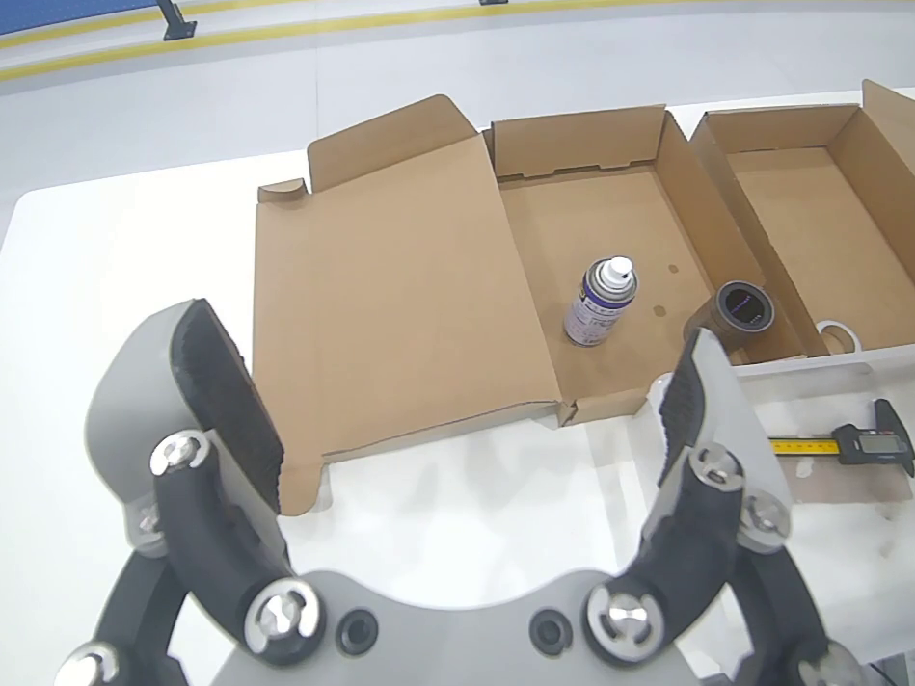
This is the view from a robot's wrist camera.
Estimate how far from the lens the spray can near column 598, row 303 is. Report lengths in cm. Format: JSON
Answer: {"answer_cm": 38.3}
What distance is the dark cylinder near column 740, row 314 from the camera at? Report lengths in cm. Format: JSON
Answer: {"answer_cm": 41.1}
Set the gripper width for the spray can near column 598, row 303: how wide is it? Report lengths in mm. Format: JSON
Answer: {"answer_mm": 42}
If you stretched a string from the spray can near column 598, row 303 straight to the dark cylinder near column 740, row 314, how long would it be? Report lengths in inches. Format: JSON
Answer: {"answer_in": 5.6}
